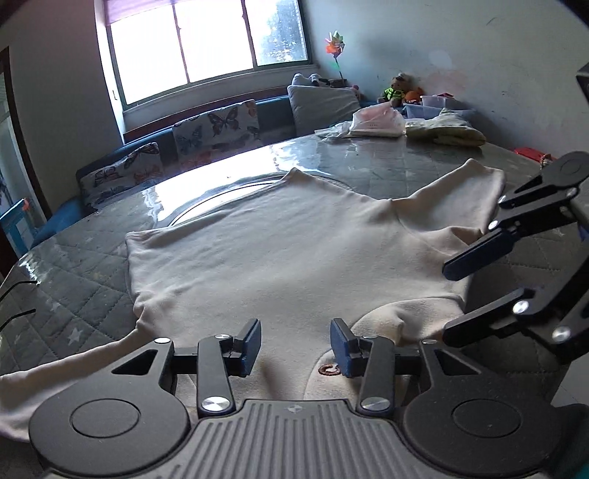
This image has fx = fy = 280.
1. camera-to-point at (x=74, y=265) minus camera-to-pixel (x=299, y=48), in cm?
-206.1
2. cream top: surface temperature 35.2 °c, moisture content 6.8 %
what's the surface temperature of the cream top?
35.2 °c
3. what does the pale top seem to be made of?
it looks like soft fabric.
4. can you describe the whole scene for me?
a cream long-sleeved garment lies on a grey quilted surface in a room with pale walls, with black gripper parts at the bottom and another black mechanical part on the right. behind it are patterned cushions and a bright window. toys and some folded cloth sit toward the back right.
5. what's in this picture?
a cream long-sleeved top is spread out on a grey quilted surface, with black gripper fingers in the foreground.
